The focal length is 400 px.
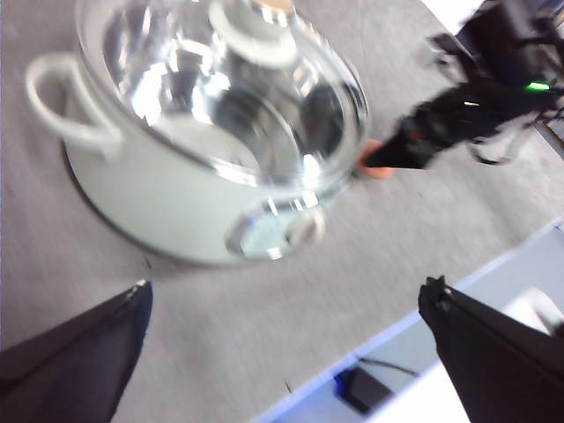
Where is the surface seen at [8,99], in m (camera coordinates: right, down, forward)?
(-0.263, -0.106, 0.377)

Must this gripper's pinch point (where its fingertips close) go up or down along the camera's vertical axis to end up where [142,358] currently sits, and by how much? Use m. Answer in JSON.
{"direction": "down", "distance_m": 0.084}

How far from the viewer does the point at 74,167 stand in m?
0.326

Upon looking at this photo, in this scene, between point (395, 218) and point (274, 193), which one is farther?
point (395, 218)

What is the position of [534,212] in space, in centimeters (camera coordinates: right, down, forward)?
(42.4, 0.1, 69.4)

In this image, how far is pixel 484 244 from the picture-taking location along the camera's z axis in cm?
57.8

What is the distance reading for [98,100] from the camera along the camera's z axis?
256 mm

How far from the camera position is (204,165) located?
260 millimetres

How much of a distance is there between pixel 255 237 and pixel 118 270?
11.8 cm

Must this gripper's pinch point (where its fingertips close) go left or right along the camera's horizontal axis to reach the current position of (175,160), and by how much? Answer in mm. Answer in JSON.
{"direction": "left", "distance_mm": 73}

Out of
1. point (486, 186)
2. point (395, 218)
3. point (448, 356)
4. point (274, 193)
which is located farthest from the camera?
point (486, 186)

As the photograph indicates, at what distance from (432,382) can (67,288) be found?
1.132ft

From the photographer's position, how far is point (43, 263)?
311mm

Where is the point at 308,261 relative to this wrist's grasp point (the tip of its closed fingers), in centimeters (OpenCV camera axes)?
(2.2, 2.5, 29.1)

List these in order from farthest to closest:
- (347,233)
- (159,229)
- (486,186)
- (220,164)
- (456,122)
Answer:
(486,186)
(347,233)
(456,122)
(159,229)
(220,164)

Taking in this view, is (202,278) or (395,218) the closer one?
(202,278)

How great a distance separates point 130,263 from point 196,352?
3.70 inches

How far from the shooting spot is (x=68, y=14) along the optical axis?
1.541 feet

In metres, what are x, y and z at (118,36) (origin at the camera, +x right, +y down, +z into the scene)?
(-0.130, -0.134, 0.308)

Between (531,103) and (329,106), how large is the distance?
0.179 meters

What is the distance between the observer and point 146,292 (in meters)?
0.126

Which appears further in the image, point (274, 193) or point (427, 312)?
point (274, 193)

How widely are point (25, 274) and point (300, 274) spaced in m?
0.236

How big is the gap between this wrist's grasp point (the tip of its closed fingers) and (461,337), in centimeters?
5.3

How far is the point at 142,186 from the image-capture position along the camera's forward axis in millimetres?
283

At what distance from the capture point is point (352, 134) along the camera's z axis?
0.357 meters

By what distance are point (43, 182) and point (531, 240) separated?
2.203ft
